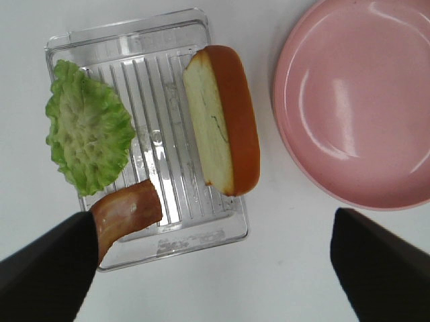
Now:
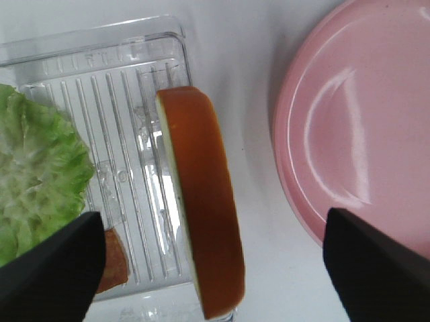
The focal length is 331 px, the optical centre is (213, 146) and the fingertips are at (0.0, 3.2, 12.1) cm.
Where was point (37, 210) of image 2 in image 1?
[94, 160]
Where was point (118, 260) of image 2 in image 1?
[155, 203]
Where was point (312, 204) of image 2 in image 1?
[308, 154]
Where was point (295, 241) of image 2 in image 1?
[295, 186]
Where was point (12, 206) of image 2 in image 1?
[80, 152]
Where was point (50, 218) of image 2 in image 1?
[103, 167]
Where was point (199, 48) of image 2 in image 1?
[215, 38]
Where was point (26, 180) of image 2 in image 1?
[87, 136]
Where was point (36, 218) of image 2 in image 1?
[95, 165]
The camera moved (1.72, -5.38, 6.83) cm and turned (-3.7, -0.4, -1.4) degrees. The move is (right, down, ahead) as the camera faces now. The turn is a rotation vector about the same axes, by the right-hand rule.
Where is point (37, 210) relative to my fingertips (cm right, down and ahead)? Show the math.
In image 1: (94, 160)
Lens distortion: small
With the camera's turn undone = (94, 160) rotated by (3.7, 0.4, 1.4) degrees = (97, 136)
Disparity in y = 136 - 210 = -74 px
Pixels from centre = 136 - 146 = -10 px
Depth = (focal length * move down - pixels from centre * move ahead) / disparity = (331 * (-5.38) - (-10) * 6.83) / (-74) = (-1780.78 - (-68.3)) / (-74) = -1712.48 / (-74) = 23.1 cm
Right of the camera = (x - centre x) * depth / focal length = (37 - 213) * 23.1 / 331 = -12.3 cm
Down from the camera = (y - centre y) * depth / focal length = (210 - 146) * 23.1 / 331 = 4.5 cm
From the fingertips = (right, down, depth) - fingertips = (-12.3, 4.5, 23.1) - (0.0, 3.2, 12.1) = (-12.3, 1.3, 11.0) cm
Between the fingers? no
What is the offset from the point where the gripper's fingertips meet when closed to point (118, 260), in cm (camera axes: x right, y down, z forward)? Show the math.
In image 1: (155, 203)
Lens distortion: small
With the camera's turn undone = (155, 203) rotated by (3.7, 0.4, 1.4) degrees = (157, 180)
Disparity in y = 180 - 260 = -80 px
Pixels from centre = 180 - 146 = 34 px
Depth = (focal length * move down - pixels from centre * move ahead) / disparity = (331 * (-5.38) - 34 * 6.83) / (-80) = (-1780.78 - 232.22) / (-80) = -2013 / (-80) = 25.2 cm
Right of the camera = (x - centre x) * depth / focal length = (118 - 213) * 25.2 / 331 = -7.2 cm
Down from the camera = (y - centre y) * depth / focal length = (260 - 146) * 25.2 / 331 = 8.7 cm
From the fingertips = (right, down, depth) - fingertips = (-7.2, 8.7, 25.2) - (0.0, 3.2, 12.1) = (-7.2, 5.5, 13.1) cm
Between the fingers? no
